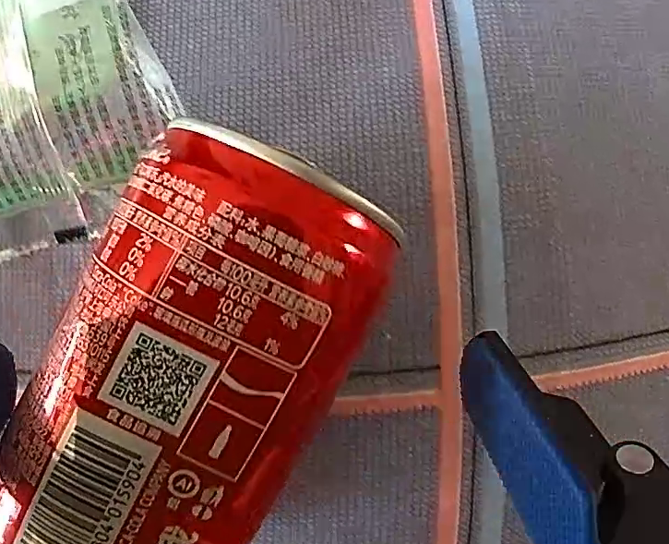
Relative to the camera, pixel 230,417 sits at a depth of 0.09 m.
In this image, the depth of pixel 597,304 is roughly 0.14 m.
Of pixel 6,161 and pixel 177,476, nearest the camera position is pixel 177,476.
